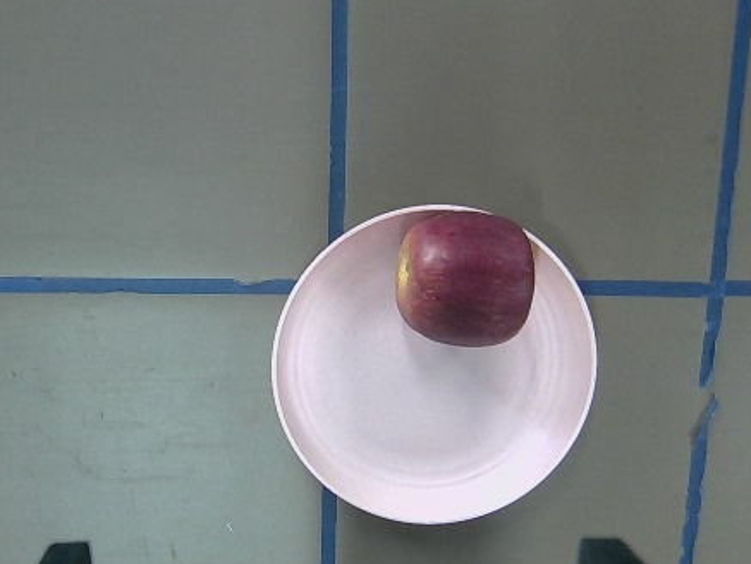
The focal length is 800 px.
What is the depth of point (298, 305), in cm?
49.4
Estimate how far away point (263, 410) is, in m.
0.53
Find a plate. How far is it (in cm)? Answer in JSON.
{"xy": [433, 447], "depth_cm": 52.3}
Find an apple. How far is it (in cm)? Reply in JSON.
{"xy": [463, 277], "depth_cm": 42.9}
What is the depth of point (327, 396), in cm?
51.6
